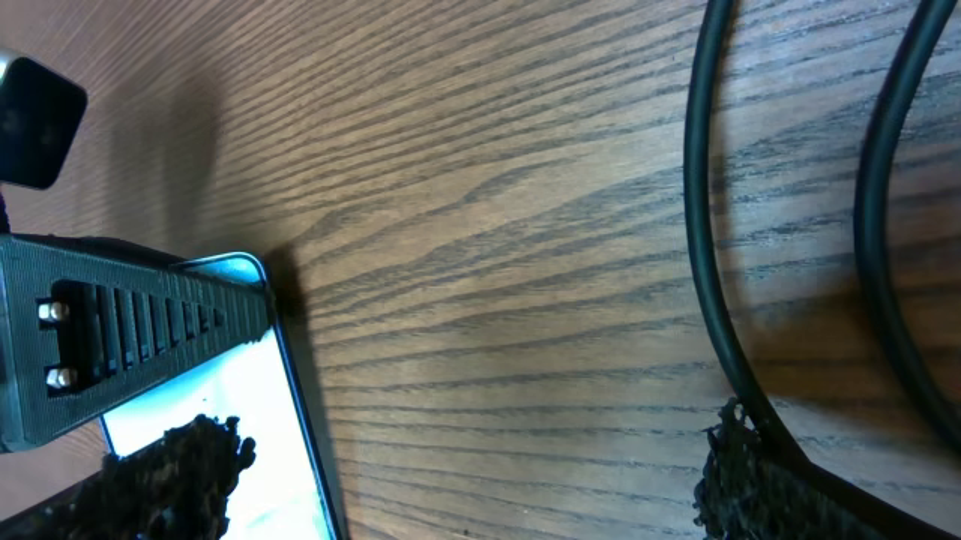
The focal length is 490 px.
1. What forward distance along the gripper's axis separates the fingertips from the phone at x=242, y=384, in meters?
0.104 meters
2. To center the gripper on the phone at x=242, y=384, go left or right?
left
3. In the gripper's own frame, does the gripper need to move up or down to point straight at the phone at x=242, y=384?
down
